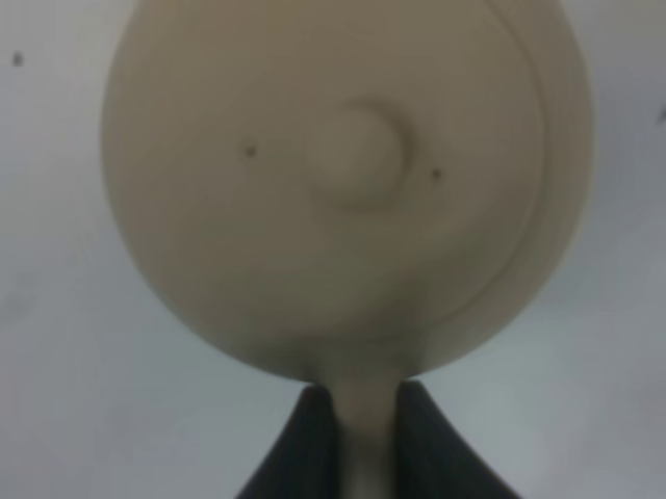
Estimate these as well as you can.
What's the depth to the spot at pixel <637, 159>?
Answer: 17.3 cm.
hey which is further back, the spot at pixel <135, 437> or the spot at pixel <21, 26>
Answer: The spot at pixel <135, 437>.
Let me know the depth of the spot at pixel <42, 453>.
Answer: 21.5 cm.
